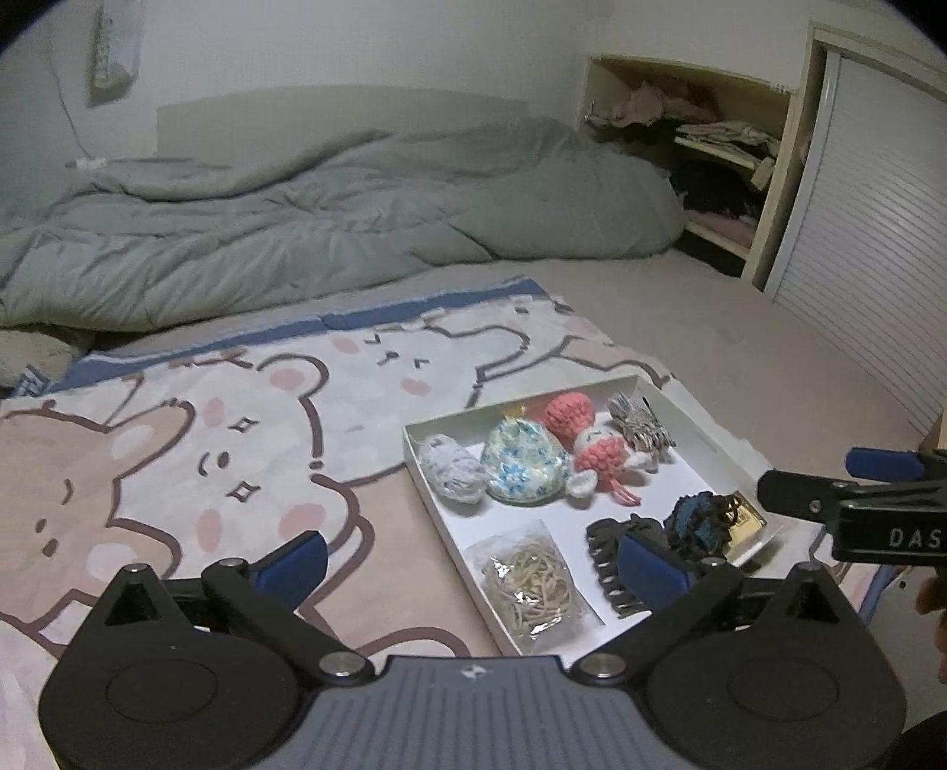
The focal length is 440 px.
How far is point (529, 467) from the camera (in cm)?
42.6
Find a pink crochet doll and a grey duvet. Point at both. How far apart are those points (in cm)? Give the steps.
Pink crochet doll: pixel (599, 450), depth: about 42.3 cm
Grey duvet: pixel (146, 244), depth: about 58.5 cm
Difference in the image plane: about 80.4 cm
Depth difference = 58.5 - 42.3 = 16.2 cm
Straight-line distance = sqrt(difference in the image plane^2 + depth difference^2) = sqrt(80.4^2 + 16.2^2) = 82.0 cm
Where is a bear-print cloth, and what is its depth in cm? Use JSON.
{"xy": [192, 461], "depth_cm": 41.3}
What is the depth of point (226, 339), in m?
0.588
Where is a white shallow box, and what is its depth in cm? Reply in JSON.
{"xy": [702, 466], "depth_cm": 47.0}
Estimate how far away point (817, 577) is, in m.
0.074
